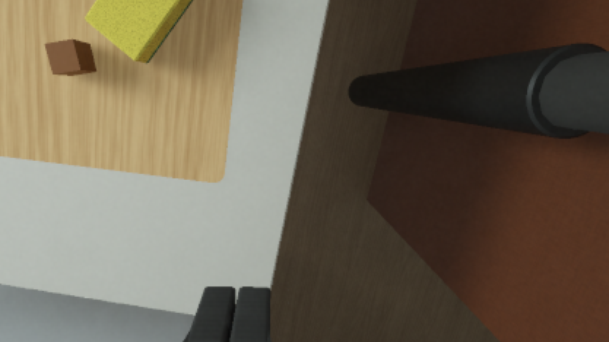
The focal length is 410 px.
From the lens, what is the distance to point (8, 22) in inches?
15.22

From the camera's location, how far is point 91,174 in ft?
1.382

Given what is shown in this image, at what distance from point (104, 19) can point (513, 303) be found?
1.986 ft

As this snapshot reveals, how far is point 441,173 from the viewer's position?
88.3 cm

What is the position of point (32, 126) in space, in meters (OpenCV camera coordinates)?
(-0.282, -0.046, 0.406)

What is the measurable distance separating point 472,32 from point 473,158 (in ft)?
0.903

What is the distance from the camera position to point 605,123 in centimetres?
35.8

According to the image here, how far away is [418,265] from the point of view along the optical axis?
1422mm

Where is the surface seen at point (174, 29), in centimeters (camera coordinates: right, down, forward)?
(-12.9, -13.7, 40.5)

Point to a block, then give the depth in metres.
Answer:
(70, 57), 0.363 metres

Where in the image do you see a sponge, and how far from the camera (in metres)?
(142,2), 0.360 metres

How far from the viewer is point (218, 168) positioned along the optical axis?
0.434 meters

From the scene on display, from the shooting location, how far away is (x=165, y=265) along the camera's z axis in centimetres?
44.8

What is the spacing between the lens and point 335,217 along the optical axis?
1.361 metres
